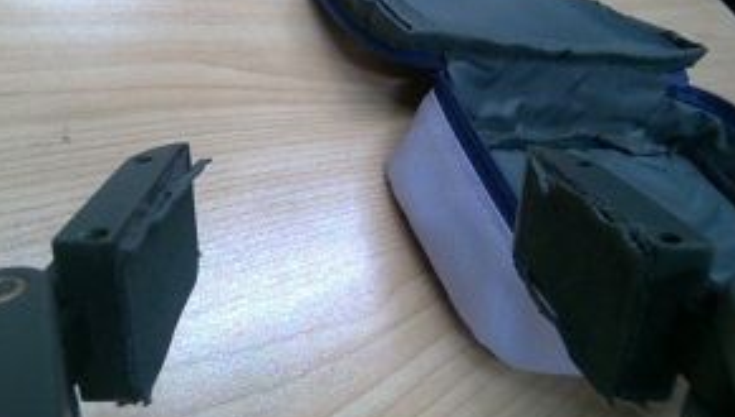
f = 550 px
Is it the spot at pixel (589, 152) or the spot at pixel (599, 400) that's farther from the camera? The spot at pixel (589, 152)
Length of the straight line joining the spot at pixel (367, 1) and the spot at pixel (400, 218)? About 90 mm
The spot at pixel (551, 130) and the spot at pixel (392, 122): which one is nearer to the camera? The spot at pixel (392, 122)
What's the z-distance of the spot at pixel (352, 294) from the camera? About 185 mm
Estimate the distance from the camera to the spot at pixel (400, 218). About 212 mm
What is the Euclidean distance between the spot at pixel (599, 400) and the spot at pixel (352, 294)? About 104 mm
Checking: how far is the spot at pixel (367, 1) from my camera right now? About 222 mm
